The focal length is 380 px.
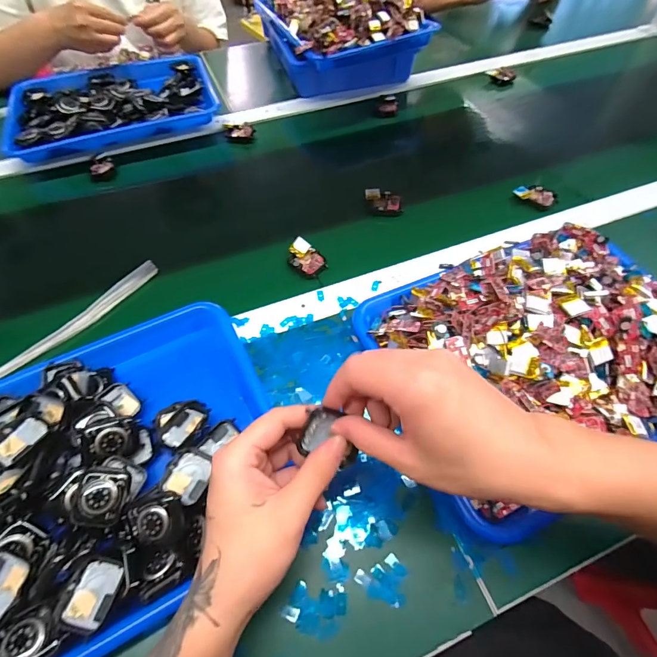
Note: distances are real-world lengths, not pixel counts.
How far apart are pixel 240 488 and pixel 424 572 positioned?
0.18 metres

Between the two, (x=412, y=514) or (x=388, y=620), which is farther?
(x=412, y=514)

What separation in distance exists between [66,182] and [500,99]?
32.14 inches

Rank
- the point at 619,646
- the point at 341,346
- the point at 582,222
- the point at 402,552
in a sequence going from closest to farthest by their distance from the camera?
1. the point at 402,552
2. the point at 341,346
3. the point at 582,222
4. the point at 619,646

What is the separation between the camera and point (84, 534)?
0.29 metres

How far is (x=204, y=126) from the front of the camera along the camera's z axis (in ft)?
2.08

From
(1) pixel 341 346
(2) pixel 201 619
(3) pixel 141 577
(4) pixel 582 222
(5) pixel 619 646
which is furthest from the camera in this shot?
(5) pixel 619 646

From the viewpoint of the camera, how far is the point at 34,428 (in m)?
0.31

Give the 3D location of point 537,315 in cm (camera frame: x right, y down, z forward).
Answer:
(18.3, -1.2, 32.9)

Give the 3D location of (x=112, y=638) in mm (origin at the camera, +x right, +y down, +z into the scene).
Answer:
(-144, 207, 250)

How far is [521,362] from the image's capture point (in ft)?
1.06

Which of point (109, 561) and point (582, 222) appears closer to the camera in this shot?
point (109, 561)

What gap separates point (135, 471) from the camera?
0.32m

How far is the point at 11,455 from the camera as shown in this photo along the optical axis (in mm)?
299

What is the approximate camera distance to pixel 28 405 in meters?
0.32

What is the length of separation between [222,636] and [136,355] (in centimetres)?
28.0

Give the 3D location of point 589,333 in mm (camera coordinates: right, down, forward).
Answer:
(237, 5, 341)

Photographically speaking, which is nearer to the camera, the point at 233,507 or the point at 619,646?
the point at 233,507

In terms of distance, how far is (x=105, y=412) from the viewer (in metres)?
0.33

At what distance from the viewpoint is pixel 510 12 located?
1.15m

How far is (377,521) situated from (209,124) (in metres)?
0.65

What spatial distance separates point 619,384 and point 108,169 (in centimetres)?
70.3

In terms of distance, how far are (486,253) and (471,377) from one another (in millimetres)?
254
